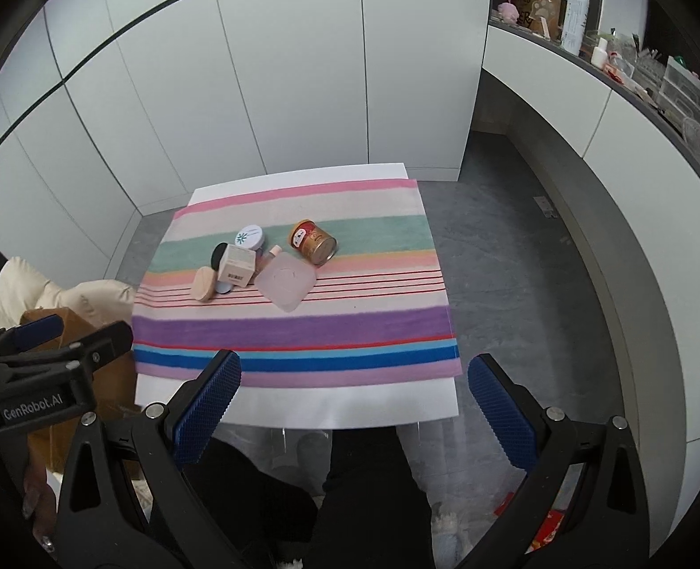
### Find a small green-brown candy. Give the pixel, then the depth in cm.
The camera can't see the small green-brown candy from here.

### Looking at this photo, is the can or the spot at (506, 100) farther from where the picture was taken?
The more distant is the spot at (506, 100).

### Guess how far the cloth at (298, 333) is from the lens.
Depth: 41.1 cm.

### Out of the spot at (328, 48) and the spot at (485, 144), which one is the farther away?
The spot at (485, 144) is more distant.

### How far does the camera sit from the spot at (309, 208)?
About 54.1 cm.

